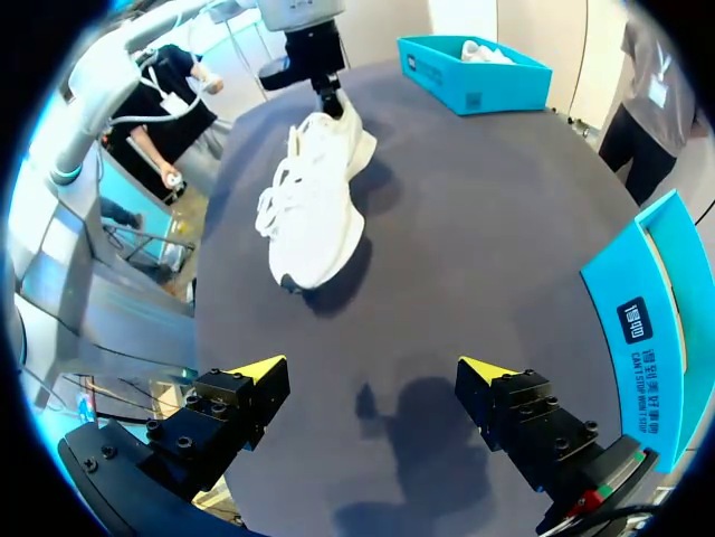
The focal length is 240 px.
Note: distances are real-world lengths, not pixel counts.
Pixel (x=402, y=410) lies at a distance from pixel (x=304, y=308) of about 18.7 centimetres.
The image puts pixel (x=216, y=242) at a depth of 41.0 centimetres.
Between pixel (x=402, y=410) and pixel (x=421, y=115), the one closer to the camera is pixel (x=402, y=410).
